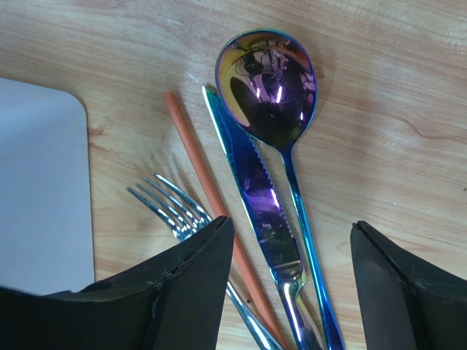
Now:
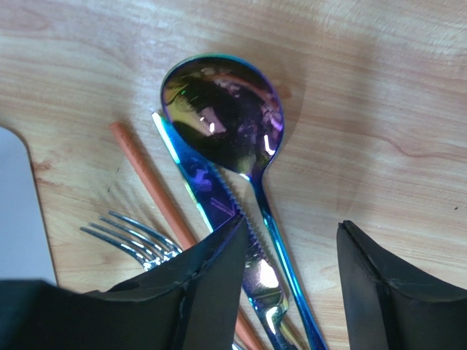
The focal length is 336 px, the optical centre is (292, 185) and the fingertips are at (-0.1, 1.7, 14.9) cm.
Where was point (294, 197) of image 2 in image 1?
[318, 172]
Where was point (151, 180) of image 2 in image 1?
[193, 149]
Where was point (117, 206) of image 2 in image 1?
[158, 172]
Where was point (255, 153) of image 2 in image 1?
[287, 127]
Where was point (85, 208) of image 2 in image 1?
[128, 174]
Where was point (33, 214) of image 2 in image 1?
[81, 178]
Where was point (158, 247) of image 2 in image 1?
[189, 214]
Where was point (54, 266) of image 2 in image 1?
[93, 230]
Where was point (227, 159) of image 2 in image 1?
[263, 132]
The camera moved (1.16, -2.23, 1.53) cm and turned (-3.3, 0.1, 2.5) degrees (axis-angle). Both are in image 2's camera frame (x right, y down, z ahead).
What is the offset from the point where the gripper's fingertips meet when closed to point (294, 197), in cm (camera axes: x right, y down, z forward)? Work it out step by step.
Same point in image 1: (318, 172)
Lens distortion: small
With the camera's turn undone = (318, 172) rotated by (3.3, -0.1, -2.5) degrees = (316, 151)
Shift in y = 151 - 197 = -46 px
Pixels from centre = 151 - 185 = -34 px
Depth = (focal length · move down - pixels from centre · move ahead) / shift = (336 · (-2.23) - (-34) · 1.53) / (-46) = (-749.28 - (-52.02)) / (-46) = -697.26 / (-46) = 15.2 cm
Right of the camera = (x - centre x) · depth / focal length = (294 - 292) · 15.2 / 336 = 0.1 cm
Down from the camera = (y - centre y) · depth / focal length = (197 - 185) · 15.2 / 336 = 0.5 cm
Offset = (right, down, depth) - fingertips = (0.1, 0.5, 15.2) - (-0.1, 1.7, 14.9) = (0.2, -1.2, 0.3) cm
Would the fingertips close on that exact spot? maybe
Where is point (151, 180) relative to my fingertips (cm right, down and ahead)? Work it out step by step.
Same point in image 1: (193, 149)
Lens distortion: small
With the camera's turn undone = (193, 149) rotated by (3.3, -0.1, -2.5) degrees = (190, 134)
Shift in y = 134 - 180 = -46 px
Pixels from centre = 134 - 185 = -51 px
Depth = (focal length · move down - pixels from centre · move ahead) / shift = (336 · (-2.23) - (-51) · 1.53) / (-46) = (-749.28 - (-78.03)) / (-46) = -671.25 / (-46) = 14.6 cm
Right of the camera = (x - centre x) · depth / focal length = (151 - 292) · 14.6 / 336 = -6.1 cm
Down from the camera = (y - centre y) · depth / focal length = (180 - 185) · 14.6 / 336 = -0.2 cm
Offset = (right, down, depth) - fingertips = (-6.1, -0.2, 14.6) - (-0.1, 1.7, 14.9) = (-6.0, -1.9, -0.3) cm
Would the fingertips close on that exact spot? no
